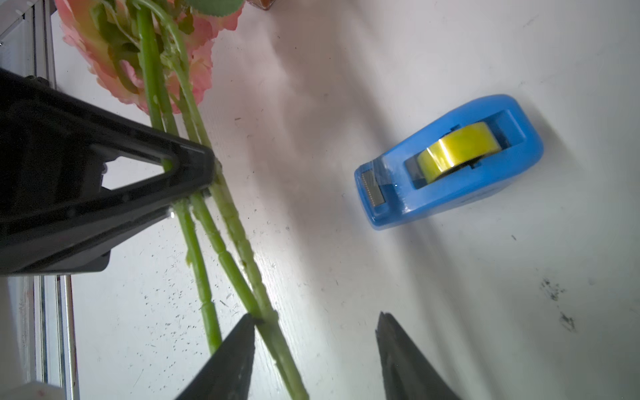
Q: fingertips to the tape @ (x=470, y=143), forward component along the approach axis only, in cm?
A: ~7.2 cm.
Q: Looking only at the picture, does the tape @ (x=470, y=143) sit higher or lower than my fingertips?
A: Higher.
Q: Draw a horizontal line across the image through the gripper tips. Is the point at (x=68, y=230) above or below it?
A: Above.
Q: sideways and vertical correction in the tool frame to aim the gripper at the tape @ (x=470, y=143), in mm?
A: Right 90 mm and up 55 mm.
